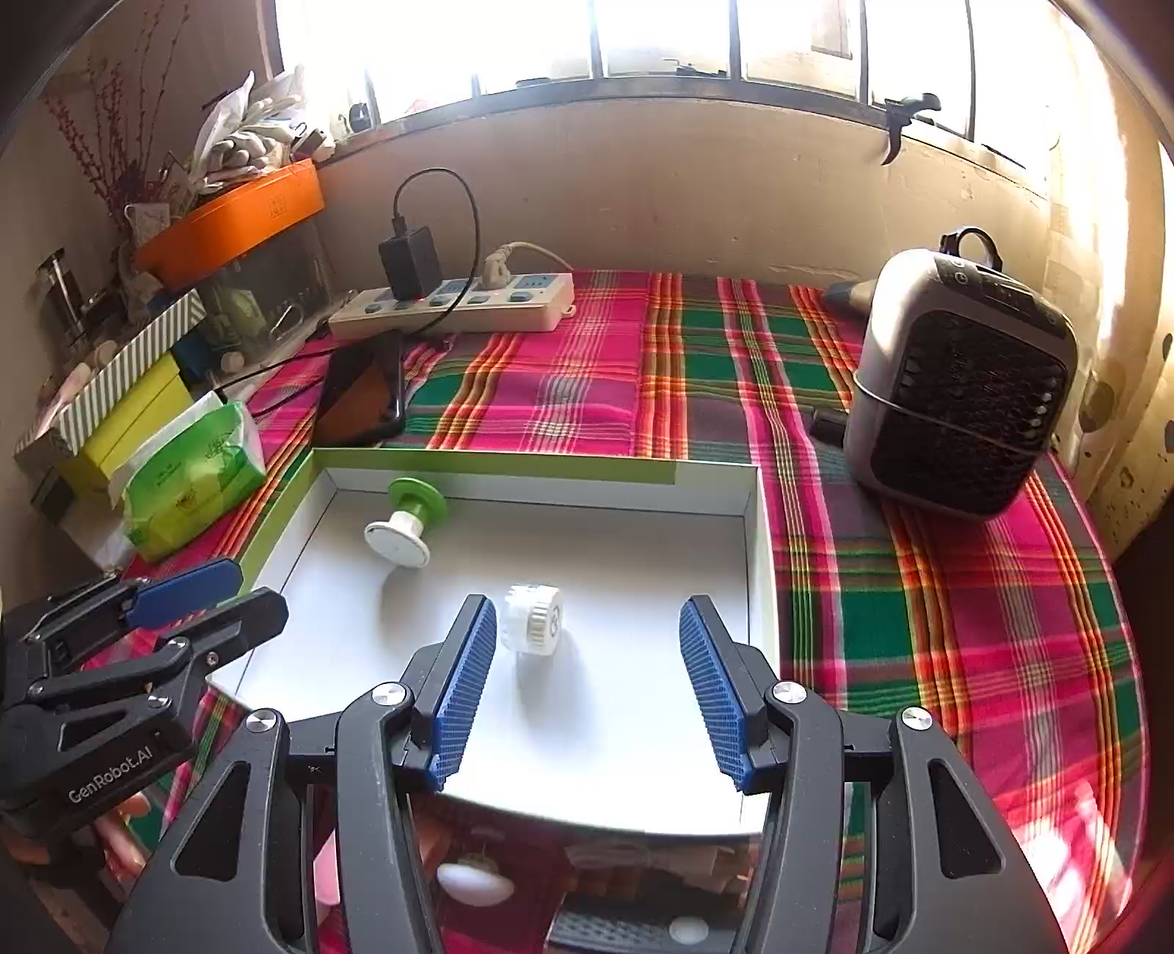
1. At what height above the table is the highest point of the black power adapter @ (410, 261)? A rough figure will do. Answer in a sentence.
It reaches 90 mm.
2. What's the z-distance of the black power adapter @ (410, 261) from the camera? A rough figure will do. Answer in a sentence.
It's 355 mm away.
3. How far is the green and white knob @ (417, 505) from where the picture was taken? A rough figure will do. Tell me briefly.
Somewhere near 203 mm.
